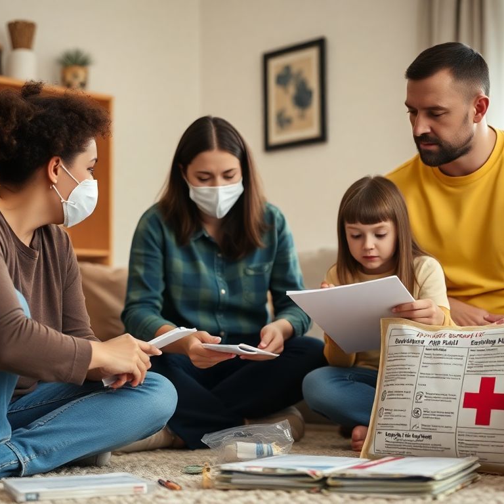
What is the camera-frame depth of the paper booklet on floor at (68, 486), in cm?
136.3
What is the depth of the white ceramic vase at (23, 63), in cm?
392.6
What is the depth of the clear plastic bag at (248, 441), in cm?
192.9
